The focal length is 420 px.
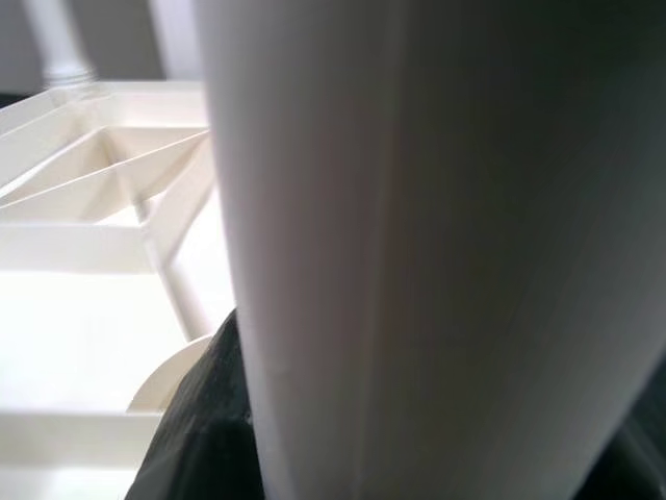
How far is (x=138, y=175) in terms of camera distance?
302 millimetres

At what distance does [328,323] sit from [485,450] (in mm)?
32

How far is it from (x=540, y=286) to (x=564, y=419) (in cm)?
2.6

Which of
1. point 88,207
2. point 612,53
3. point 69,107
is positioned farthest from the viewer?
point 69,107

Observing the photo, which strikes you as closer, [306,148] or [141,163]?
[306,148]

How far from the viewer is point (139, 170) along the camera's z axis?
1.001 ft

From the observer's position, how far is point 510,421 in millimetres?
61

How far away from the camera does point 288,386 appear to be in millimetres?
63

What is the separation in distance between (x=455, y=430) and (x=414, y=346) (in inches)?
0.64

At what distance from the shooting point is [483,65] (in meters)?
0.041

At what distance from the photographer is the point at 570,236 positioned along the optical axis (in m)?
0.050

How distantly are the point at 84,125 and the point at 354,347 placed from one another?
42.9 centimetres

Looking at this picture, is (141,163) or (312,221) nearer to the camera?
(312,221)

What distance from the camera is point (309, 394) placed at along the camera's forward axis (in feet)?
0.203

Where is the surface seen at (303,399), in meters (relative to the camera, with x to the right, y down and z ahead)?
(-0.004, 0.023, 0.063)

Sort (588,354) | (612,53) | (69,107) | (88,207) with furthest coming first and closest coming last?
(69,107) > (88,207) > (588,354) > (612,53)

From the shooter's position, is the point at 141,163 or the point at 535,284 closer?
the point at 535,284

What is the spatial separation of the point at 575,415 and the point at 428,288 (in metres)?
0.036

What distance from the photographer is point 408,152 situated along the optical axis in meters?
0.045

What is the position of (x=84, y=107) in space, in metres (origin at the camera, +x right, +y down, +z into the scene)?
(-0.241, -0.132, 0.409)

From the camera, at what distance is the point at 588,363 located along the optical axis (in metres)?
0.062

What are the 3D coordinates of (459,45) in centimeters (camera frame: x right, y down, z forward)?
(1.2, -1.9, 4.1)

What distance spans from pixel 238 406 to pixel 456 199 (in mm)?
43
